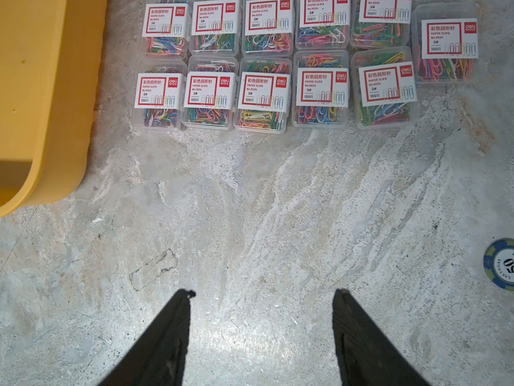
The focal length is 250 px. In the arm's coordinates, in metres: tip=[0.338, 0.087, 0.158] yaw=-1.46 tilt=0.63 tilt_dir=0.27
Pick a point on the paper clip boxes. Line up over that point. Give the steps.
Paper clip boxes: pixel (265, 91)
Spot straight below the gripper: (275, 244)
Gap right in the image ≈ -0.009 m
Gap up in the image ≈ 0.137 m
Image right, in the arm's axes = (cos(yaw), sin(yaw)) = (cos(-1.46), sin(-1.46)) = (0.111, -0.994)
Image up, in the arm's axes = (-sin(yaw), cos(yaw)) = (0.994, 0.111)
Move = gap right × image right + gap up × image up = -0.009 × (0.111, -0.994) + 0.137 × (0.994, 0.111) = (0.135, 0.024) m
New position = tip + move = (0.338, 0.087) + (0.135, 0.024) = (0.473, 0.111) m
Distance to move = √(0.135² + 0.024²) = 0.137 m
Lined up before moving (within 0.02 m)? 0.137 ≥ 0.02, so no
